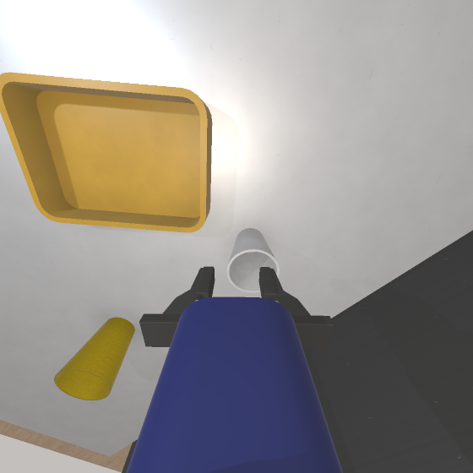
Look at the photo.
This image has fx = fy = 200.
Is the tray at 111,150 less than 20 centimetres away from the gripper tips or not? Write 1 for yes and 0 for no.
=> 0
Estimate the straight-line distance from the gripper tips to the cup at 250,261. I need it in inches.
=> 6.5 inches.
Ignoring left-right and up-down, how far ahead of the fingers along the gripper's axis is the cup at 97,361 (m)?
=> 0.087 metres.
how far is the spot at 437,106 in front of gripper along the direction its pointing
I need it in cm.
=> 16.3 centimetres.
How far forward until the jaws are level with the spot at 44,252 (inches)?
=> 6.9 inches.
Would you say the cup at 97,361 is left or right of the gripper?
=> Left.
